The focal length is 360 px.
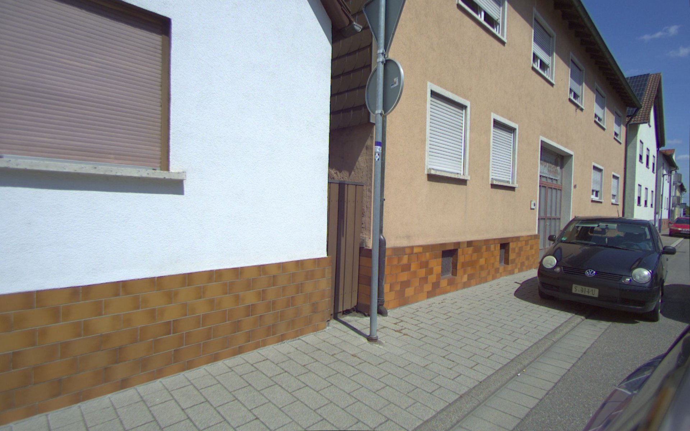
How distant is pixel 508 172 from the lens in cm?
810

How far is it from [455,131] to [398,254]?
2651 millimetres

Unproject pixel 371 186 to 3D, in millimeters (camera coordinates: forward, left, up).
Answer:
(4837, -419, 324)

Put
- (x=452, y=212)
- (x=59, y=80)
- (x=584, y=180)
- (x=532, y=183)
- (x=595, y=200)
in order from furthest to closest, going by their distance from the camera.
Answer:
1. (x=595, y=200)
2. (x=584, y=180)
3. (x=532, y=183)
4. (x=452, y=212)
5. (x=59, y=80)

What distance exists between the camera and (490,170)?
287 inches

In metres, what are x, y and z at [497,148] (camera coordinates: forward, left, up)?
(7.75, -3.41, 1.32)

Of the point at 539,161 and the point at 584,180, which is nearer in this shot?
the point at 539,161

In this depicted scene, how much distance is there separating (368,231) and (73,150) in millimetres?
3332

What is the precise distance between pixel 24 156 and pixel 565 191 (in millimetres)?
13532

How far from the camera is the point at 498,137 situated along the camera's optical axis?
7735mm

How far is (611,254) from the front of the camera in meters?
5.35

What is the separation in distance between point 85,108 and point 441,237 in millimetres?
5098

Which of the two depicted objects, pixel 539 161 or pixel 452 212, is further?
pixel 539 161

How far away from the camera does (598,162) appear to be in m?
14.1

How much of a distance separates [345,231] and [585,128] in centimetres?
1201

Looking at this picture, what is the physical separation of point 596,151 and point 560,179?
3669 mm

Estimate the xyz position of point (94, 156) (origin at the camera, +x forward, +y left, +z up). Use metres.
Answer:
(2.64, 1.82, 0.39)

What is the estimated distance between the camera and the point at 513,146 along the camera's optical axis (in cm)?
821

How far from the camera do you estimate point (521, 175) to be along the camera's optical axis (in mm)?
8460

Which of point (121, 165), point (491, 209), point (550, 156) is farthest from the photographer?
point (550, 156)

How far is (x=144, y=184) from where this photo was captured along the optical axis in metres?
2.81

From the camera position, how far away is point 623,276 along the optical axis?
4987 millimetres

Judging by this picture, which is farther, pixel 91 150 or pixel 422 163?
pixel 422 163
